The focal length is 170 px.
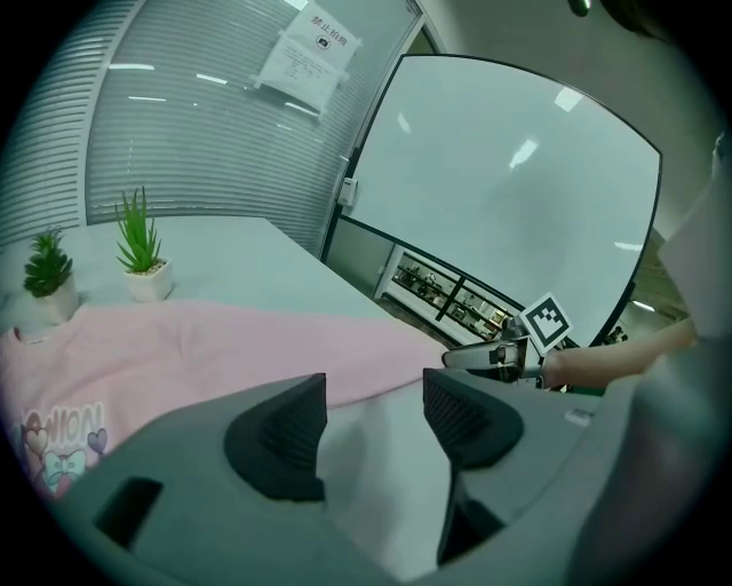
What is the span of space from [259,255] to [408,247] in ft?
1.658

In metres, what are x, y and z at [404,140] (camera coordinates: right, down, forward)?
(0.129, -0.585, 0.541)

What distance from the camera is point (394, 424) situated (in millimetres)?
144

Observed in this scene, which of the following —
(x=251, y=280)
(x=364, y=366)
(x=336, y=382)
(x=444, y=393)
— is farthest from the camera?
(x=251, y=280)

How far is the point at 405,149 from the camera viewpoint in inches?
21.63

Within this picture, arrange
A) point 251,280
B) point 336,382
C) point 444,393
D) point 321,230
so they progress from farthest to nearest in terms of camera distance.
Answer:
point 321,230 → point 251,280 → point 336,382 → point 444,393

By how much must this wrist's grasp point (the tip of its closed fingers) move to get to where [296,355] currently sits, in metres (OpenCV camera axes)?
(-0.089, 0.018, 0.063)

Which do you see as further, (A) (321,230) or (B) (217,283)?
(A) (321,230)

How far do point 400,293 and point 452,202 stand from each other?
1.595 meters

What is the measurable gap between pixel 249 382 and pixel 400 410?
0.496 feet

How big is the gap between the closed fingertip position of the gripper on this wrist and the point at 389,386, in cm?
9.3

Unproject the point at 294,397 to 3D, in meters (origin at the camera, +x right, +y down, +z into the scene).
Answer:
(-0.032, 0.045, 0.062)

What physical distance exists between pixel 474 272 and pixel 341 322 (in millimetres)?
504

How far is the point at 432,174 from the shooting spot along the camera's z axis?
0.530 metres

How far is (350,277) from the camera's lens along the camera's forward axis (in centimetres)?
156.0

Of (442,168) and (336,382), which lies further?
(442,168)

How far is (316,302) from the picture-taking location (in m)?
0.268

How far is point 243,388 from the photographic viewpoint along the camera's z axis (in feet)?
0.389

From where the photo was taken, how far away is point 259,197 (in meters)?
0.591

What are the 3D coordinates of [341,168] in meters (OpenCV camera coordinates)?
(-0.159, -0.648, 0.804)

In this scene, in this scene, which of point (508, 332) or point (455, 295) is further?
point (455, 295)

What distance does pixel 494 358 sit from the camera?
0.648 ft

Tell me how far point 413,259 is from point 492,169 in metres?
1.612

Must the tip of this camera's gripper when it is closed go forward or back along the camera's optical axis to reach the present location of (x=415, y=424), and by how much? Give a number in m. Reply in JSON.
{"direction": "forward", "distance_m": 0.039}

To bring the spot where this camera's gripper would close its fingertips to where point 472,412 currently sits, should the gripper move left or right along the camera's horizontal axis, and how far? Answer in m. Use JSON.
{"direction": "right", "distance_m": 0.030}

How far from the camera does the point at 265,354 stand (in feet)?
0.518

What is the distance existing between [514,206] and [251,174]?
944mm
